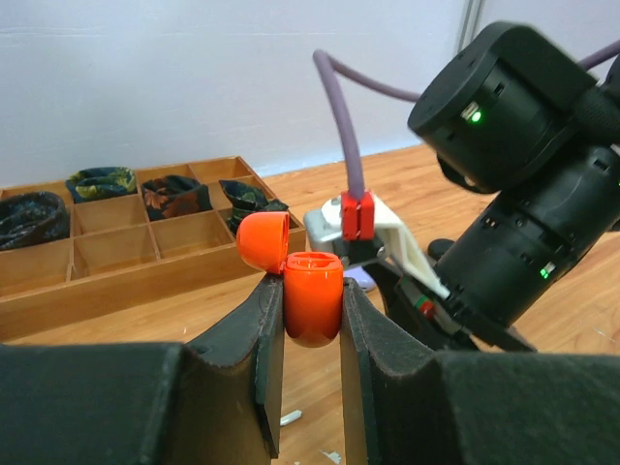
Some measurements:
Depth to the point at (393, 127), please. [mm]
About 875 mm.
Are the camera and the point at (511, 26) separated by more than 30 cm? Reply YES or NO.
NO.
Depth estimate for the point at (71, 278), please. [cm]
It's roughly 37.6 cm from the lens.
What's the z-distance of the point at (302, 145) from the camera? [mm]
Around 760 mm.
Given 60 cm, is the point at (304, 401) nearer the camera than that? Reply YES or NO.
YES.
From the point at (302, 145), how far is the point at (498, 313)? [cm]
~61.0 cm
